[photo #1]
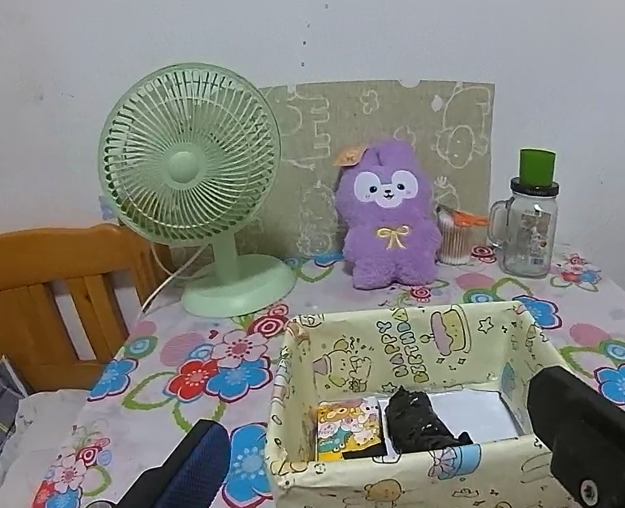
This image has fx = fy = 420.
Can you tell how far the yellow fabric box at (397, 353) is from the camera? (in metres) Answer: 0.333 metres
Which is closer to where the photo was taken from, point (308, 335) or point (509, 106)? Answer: point (308, 335)
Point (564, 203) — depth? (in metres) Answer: 0.657 metres
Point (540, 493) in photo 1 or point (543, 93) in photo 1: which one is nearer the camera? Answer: point (540, 493) in photo 1
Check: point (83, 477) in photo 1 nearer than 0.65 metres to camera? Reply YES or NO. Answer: YES
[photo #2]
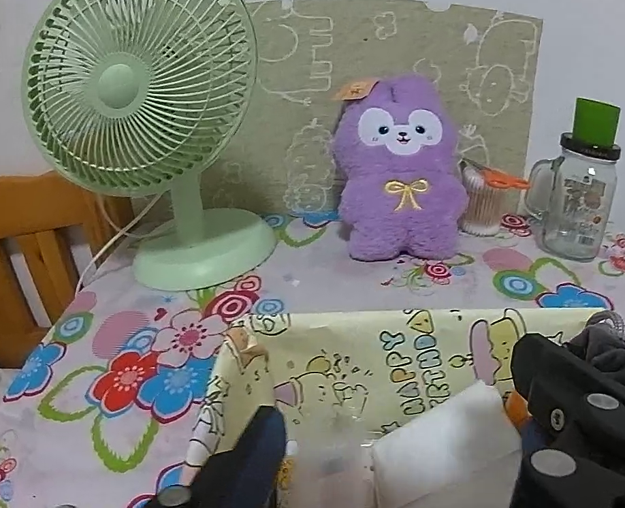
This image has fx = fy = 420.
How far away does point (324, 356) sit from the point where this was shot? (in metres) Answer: 0.199 metres
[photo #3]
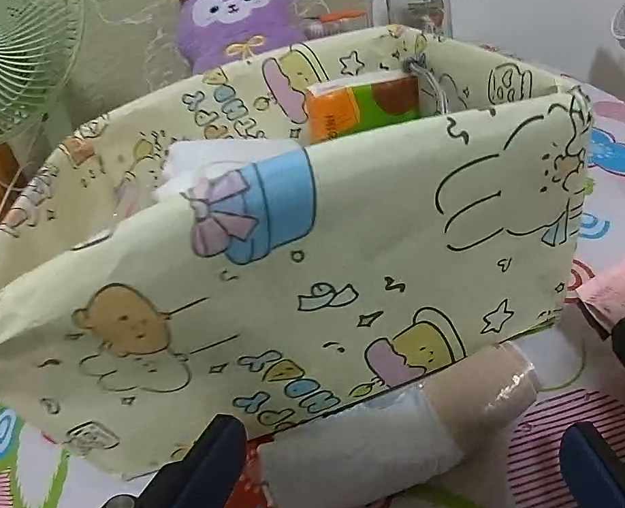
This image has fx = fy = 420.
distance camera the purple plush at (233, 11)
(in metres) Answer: 0.416 metres
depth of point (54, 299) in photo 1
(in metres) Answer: 0.764 metres
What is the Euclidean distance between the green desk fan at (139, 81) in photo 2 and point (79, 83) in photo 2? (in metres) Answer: 0.058 metres
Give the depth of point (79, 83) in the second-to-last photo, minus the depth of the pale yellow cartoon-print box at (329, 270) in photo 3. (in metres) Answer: 0.185 metres
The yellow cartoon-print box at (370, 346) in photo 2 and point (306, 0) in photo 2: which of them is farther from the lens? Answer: point (306, 0) in photo 2
